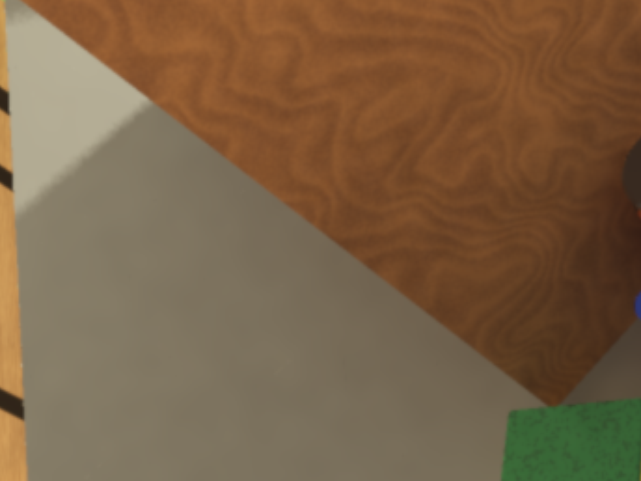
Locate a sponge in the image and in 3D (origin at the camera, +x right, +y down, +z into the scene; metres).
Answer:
(580, 457), at (0.158, 0.133, 0.976)

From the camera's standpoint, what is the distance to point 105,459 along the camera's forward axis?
1.260m

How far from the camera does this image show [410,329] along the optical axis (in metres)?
1.138

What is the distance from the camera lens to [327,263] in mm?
1215

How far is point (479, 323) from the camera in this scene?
3.133 feet

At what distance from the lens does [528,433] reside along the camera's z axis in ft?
3.301

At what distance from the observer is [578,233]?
957 mm
